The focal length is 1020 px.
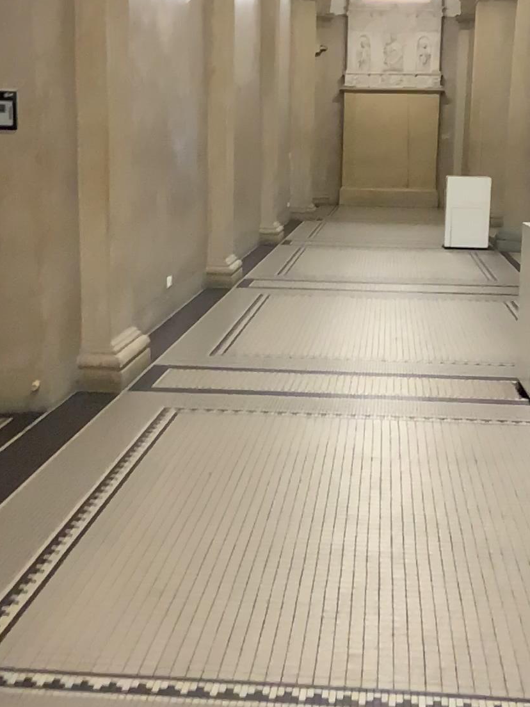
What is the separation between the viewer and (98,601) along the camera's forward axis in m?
3.34

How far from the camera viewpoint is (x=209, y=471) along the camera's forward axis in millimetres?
4575

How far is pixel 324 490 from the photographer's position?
4338mm

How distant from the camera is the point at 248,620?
320cm

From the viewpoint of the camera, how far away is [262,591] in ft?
11.1

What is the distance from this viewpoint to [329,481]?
176 inches

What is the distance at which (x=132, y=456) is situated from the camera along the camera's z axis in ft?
15.7

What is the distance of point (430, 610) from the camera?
10.7ft

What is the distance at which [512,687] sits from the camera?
2.81m
